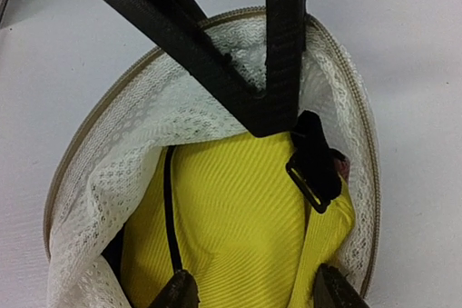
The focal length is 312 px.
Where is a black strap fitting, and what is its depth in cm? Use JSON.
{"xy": [315, 166], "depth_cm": 10.1}
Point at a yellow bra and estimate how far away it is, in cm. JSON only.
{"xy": [244, 225], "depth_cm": 12.7}
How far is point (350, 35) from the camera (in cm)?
29.8
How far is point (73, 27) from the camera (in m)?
0.284
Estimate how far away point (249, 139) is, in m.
0.118
